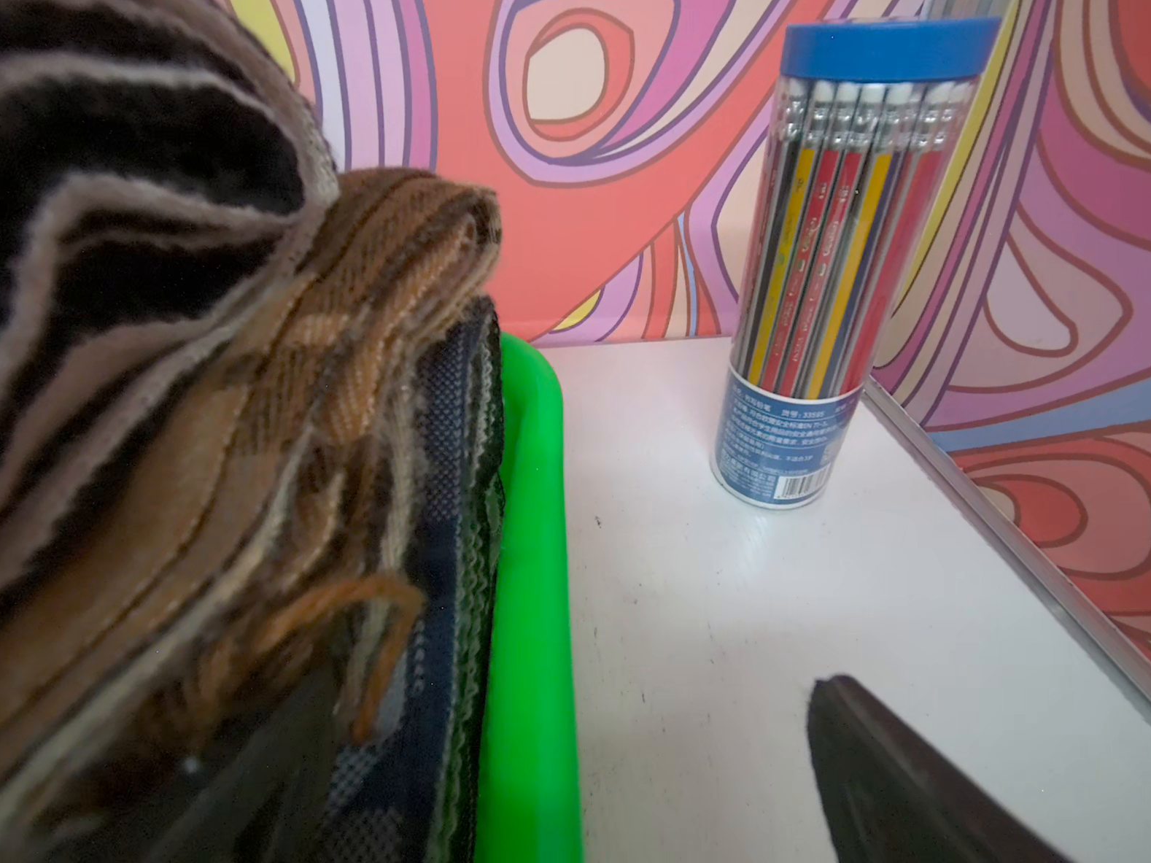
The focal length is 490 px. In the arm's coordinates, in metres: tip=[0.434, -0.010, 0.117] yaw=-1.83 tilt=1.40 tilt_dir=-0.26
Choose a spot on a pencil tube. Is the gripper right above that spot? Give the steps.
Pencil tube: at (826, 174)
Spot straight below the gripper: (587, 728)
Gap right in the picture: about 0.088 m
Gap up in the picture: about 0.156 m
Picture right, in the arm's axes = (cos(yaw), sin(yaw)) = (cos(-1.83), sin(-1.83)) = (-0.256, -0.967)
Picture up, in the arm's axes = (-sin(yaw), cos(yaw)) = (0.967, -0.256)
Move = gap right * picture right + gap up * picture up = 0.088 * (-0.256, -0.967) + 0.156 * (0.967, -0.256) = (0.128, -0.125) m
New position = tip + move = (0.434, -0.010) + (0.128, -0.125) = (0.562, -0.135) m
Length of the move = sqrt(0.128^2 + (-0.125)^2) = 0.179 m
Lined up (within 0.02 m)? 0.179 >= 0.02, so no
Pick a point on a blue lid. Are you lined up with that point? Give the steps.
Blue lid: at (890, 49)
Spot straight below the gripper: (587, 728)
Gap right in the picture: about 0.097 m
Gap up in the picture: about 0.151 m
Picture right, in the arm's axes = (cos(yaw), sin(yaw)) = (cos(-1.83), sin(-1.83)) = (-0.256, -0.967)
Picture up, in the arm's axes = (-sin(yaw), cos(yaw)) = (0.967, -0.256)
Move = gap right * picture right + gap up * picture up = 0.097 * (-0.256, -0.967) + 0.151 * (0.967, -0.256) = (0.121, -0.132) m
New position = tip + move = (0.434, -0.010) + (0.121, -0.132) = (0.555, -0.142) m
Length of the move = sqrt(0.121^2 + (-0.132)^2) = 0.179 m
Lined up (within 0.02 m)? 0.179 >= 0.02, so no
